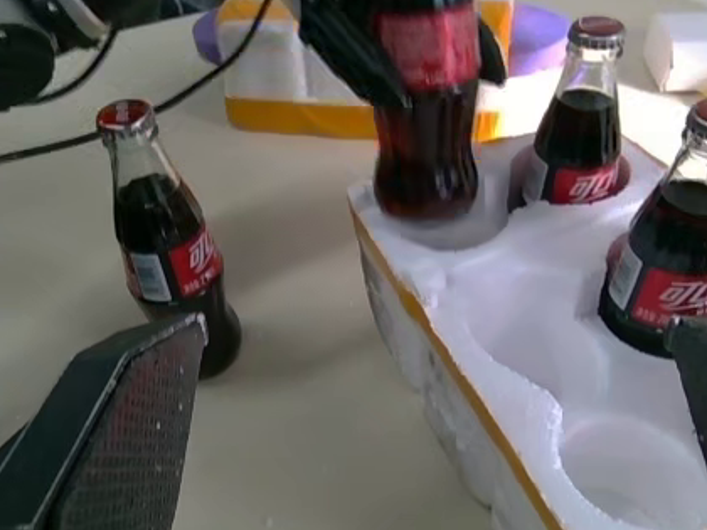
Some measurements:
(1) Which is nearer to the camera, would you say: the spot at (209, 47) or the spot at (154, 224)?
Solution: The spot at (154, 224), it seems.
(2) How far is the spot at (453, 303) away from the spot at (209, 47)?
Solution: Close to 44.1 cm.
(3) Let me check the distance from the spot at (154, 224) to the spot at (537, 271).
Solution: Around 19.3 cm.
